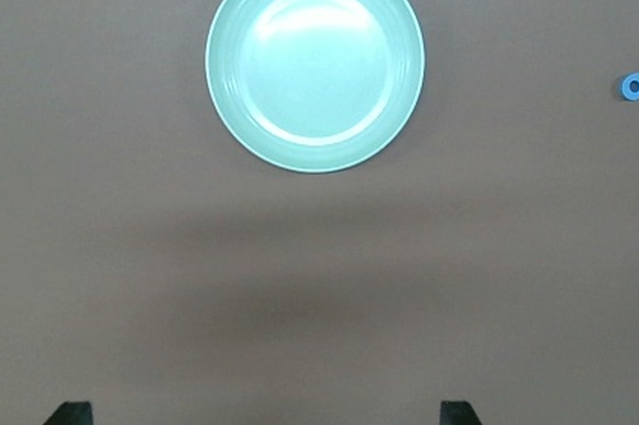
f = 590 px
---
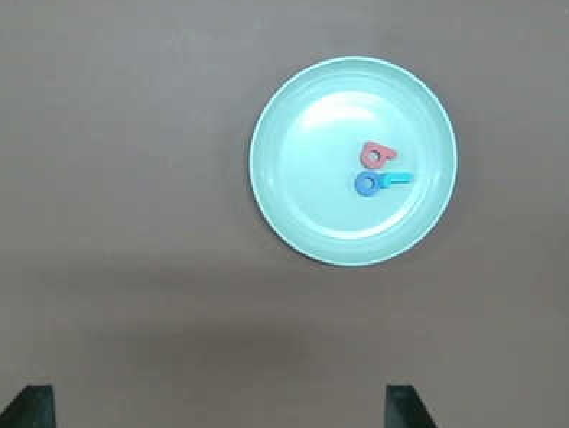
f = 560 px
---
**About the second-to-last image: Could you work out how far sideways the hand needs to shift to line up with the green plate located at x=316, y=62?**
The arm's lateral step to align the jaws with the green plate located at x=316, y=62 is 0.8 inches right.

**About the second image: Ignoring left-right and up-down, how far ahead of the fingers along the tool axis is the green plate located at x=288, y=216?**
The green plate located at x=288, y=216 lies ahead of the gripper tips, along the gripper axis, by 15.1 inches.

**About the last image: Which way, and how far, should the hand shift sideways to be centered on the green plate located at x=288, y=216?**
The left-right offset of the green plate located at x=288, y=216 with respect to the end effector is 1.6 inches right.

